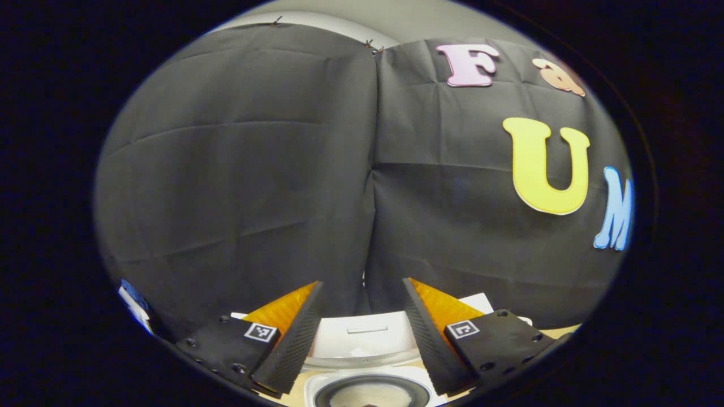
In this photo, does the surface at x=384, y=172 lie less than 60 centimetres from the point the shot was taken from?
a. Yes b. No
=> b
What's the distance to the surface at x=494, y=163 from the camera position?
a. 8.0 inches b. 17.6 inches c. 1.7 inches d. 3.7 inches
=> b
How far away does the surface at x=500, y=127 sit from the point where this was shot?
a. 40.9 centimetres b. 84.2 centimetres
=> a
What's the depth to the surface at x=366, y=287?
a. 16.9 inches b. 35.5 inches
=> b
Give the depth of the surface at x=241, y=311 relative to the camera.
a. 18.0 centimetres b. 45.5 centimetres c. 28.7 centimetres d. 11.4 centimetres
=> b
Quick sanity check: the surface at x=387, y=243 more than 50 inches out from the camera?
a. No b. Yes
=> a
